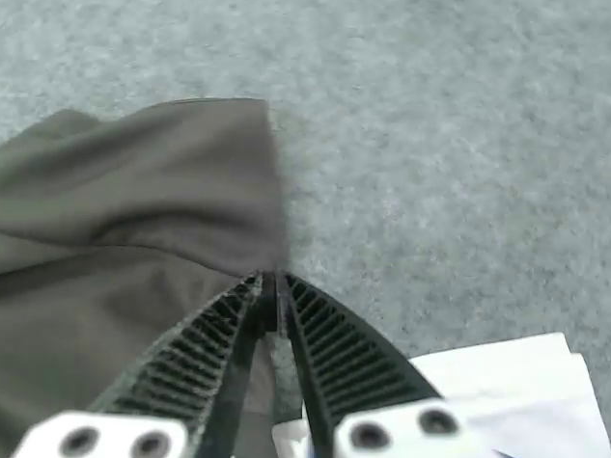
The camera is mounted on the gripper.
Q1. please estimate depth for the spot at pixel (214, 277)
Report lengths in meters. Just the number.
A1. 0.181

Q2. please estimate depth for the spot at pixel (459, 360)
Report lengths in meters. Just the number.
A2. 0.203

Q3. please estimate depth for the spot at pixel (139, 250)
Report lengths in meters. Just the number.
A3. 0.178

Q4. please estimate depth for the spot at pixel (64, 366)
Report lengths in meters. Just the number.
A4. 0.168

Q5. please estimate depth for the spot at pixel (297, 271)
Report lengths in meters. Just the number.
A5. 0.198

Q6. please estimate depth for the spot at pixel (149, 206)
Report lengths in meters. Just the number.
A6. 0.172

